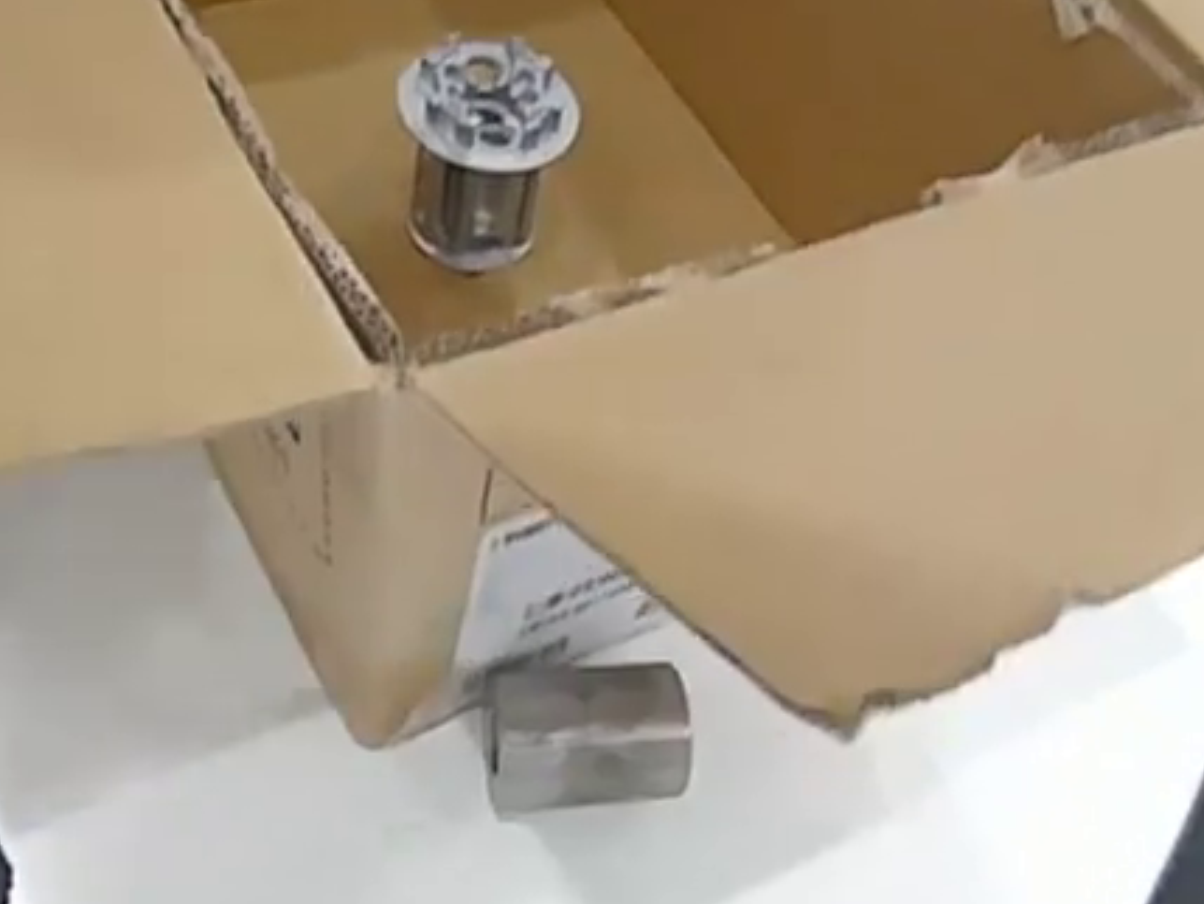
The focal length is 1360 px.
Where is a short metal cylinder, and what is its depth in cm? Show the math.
Pixel: (582, 742)
Edges: (485, 745), (691, 719)
Apparent span = sqrt((691 - 485)**2 + (745 - 719)**2) = 208 px
Actual span ~ 5.4 cm
Distance = focal length * actual span / apparent span = 1360 * 5.4 / 208 = 35.3 cm
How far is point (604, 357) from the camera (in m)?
0.23
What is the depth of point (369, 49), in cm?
50.6
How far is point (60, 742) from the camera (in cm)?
35.6
